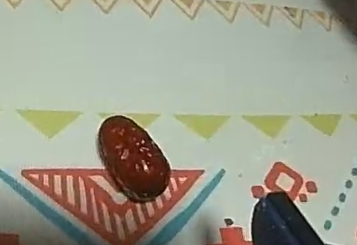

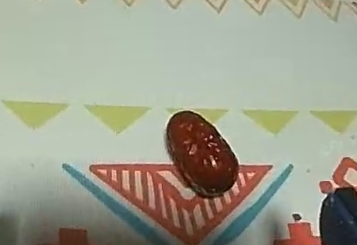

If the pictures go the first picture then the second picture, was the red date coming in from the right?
no

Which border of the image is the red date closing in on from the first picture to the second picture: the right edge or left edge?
right edge

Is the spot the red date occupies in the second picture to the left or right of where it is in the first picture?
right

